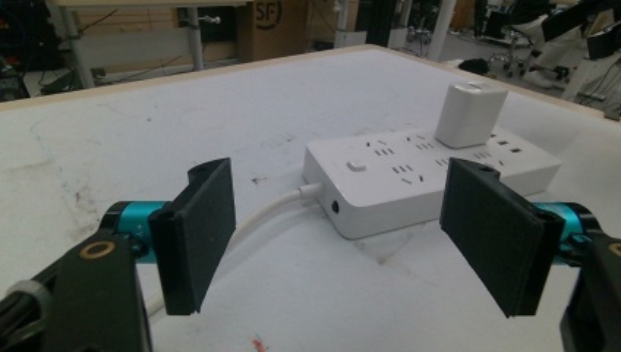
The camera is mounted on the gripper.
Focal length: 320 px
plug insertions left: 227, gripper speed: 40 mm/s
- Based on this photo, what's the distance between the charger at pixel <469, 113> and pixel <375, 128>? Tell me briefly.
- The actual distance between the charger at pixel <469, 113> and pixel <375, 128> is close to 0.118 m.
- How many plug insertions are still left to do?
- There are 227 plug insertions left.
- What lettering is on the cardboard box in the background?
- The box has the letters SF printed on it in black.
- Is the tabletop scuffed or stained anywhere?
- Yes, the white surface has several smudges and marks.
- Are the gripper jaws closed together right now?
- No, they're wide open.
